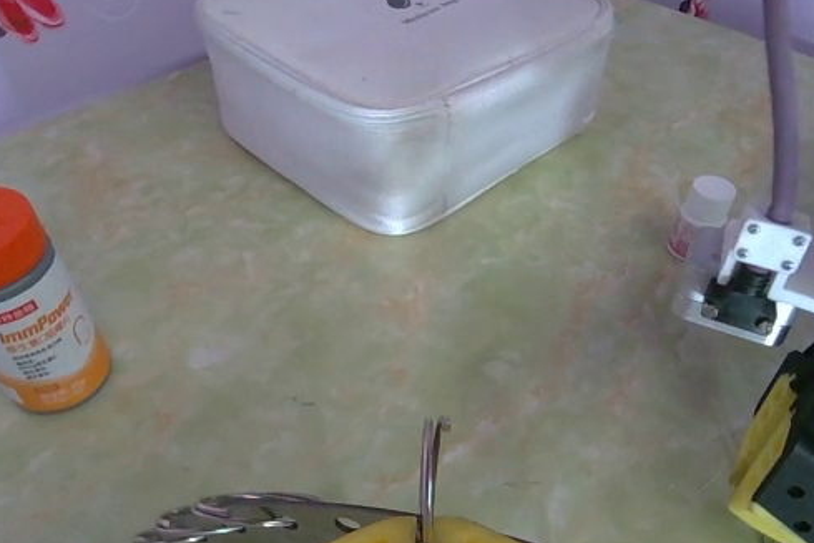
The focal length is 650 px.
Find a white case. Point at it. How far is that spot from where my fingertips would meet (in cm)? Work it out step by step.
Where the fingertips would meet: at (422, 512), depth ≈ 9.5 cm
White case: at (399, 68), depth ≈ 40.5 cm
Ahead = object depth − fingertip depth = 40.5 − 9.5 = 31.0 cm
Right of the fingertips ≈ -1.1 cm
Down from the fingertips ≈ -17.9 cm
Distance = √(ahead² + right² + down²) = √(31.0² + (-1.1)² + (-17.9)²) = 35.8 cm
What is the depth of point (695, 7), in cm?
73.9
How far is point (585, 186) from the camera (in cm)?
47.7
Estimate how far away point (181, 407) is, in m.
0.340
